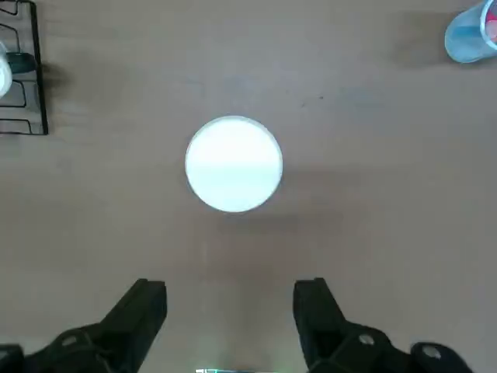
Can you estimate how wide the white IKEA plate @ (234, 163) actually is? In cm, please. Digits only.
17.6
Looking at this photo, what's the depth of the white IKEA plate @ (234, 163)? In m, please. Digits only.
0.541
